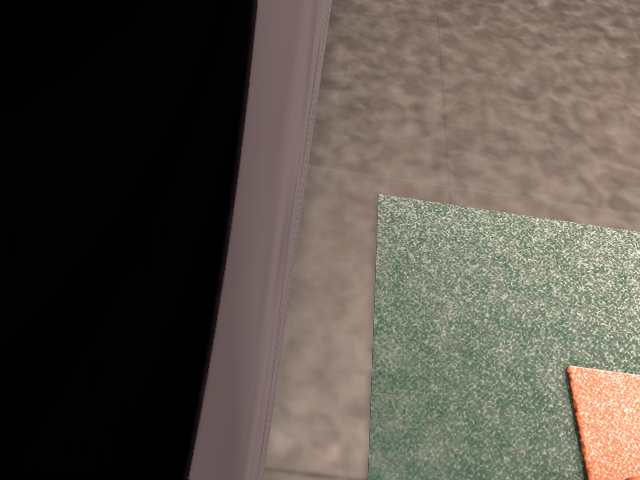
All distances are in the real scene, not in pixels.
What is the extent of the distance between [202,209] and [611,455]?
0.73 m

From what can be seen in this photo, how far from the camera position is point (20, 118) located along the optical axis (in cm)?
19.3

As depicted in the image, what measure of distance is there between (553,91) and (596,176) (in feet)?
0.96

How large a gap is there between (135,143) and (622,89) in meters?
1.48

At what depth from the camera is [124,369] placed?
1.197 feet

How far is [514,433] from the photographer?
857 millimetres

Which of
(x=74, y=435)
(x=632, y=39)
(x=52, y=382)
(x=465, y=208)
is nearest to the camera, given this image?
(x=52, y=382)

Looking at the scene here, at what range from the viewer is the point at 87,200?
0.26 meters

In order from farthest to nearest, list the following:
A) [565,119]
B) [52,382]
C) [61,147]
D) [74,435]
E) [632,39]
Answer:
[632,39], [565,119], [74,435], [52,382], [61,147]

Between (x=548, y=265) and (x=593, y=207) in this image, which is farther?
(x=593, y=207)

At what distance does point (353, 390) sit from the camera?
0.88m

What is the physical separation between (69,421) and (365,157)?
0.97 metres

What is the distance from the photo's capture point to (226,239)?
78.5 cm

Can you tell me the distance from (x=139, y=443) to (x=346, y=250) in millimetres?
644

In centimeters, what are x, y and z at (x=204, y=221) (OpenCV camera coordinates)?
(-12.3, -2.0, 58.7)

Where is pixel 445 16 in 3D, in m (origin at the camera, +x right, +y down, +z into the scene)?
(0.354, -0.631, 1.551)

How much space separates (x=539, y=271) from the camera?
105.0 cm

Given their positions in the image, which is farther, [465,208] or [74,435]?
[465,208]

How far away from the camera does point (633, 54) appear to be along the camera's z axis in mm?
1547

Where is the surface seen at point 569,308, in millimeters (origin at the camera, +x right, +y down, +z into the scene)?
(457, 126, 1008)

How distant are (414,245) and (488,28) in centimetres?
82.9

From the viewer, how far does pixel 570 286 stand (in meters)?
1.04

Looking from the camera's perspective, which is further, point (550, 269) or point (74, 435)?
point (550, 269)
